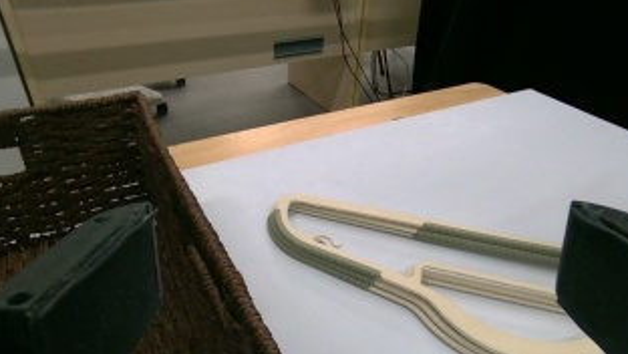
Operator: Please tell me the depth of the basket wall at (x=188, y=214) as seen from the camera. Answer in a sentence.
Robot: The camera is separated from the basket wall at (x=188, y=214) by 0.219 m.
Operator: What distance separates the surface at (x=451, y=180) from the camera? Answer in a sentence.
Robot: The range from the camera to the surface at (x=451, y=180) is 0.482 m.
Operator: Distance of the surface at (x=280, y=336) from the lens? Answer in a sentence.
Robot: The z-distance from the camera to the surface at (x=280, y=336) is 0.299 m.
Operator: distance camera the surface at (x=218, y=324)
Answer in a sentence.
Robot: The distance from the camera to the surface at (x=218, y=324) is 0.221 m.
Operator: quick q: the surface at (x=89, y=33) under 3 m from the cam? True or false?
Robot: true
Operator: Let me check the distance from the basket wall at (x=188, y=214) to the surface at (x=443, y=320). Answer in a sentence.
Robot: The surface at (x=443, y=320) lies at a distance from the basket wall at (x=188, y=214) of about 0.202 m.
Operator: Give the depth of the surface at (x=443, y=320) relative to the camera. Answer in a sentence.
Robot: From the lens, the surface at (x=443, y=320) is about 0.312 m away.
Operator: From where this photo was taken, how far away is the surface at (x=182, y=125)? Answer in a sentence.
Robot: The surface at (x=182, y=125) sits 1.855 m from the camera.
